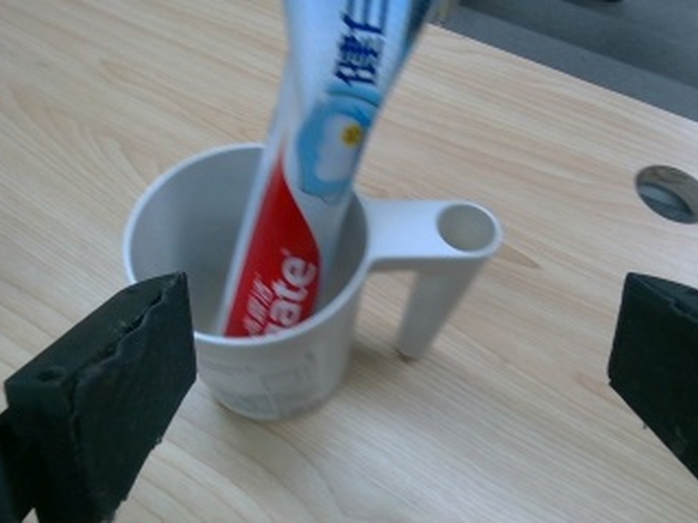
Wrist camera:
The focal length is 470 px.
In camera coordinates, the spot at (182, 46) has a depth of 351 millimetres.
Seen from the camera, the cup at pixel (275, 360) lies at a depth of 140 millimetres.
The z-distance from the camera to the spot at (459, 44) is 376 millimetres.
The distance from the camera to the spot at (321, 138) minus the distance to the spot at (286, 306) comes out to -36 millimetres.
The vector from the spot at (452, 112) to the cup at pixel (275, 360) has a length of 251 millimetres.
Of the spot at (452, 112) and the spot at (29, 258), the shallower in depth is the spot at (29, 258).
